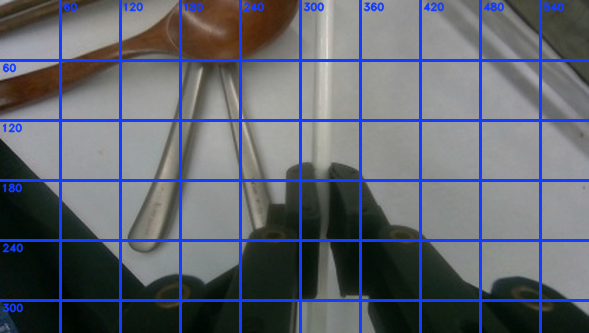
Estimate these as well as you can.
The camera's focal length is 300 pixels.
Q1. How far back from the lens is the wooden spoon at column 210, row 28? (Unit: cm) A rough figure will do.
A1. 14

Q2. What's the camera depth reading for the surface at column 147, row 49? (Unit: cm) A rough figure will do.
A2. 14

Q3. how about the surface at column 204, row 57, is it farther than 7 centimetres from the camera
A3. Yes

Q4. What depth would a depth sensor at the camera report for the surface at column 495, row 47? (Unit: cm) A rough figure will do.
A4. 16

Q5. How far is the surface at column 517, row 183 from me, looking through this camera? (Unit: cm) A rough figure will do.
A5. 16

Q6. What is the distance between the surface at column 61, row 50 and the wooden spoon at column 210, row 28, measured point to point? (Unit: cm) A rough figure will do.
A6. 9

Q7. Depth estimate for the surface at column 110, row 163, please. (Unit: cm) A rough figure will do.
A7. 16

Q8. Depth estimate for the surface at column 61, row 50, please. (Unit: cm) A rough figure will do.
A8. 17

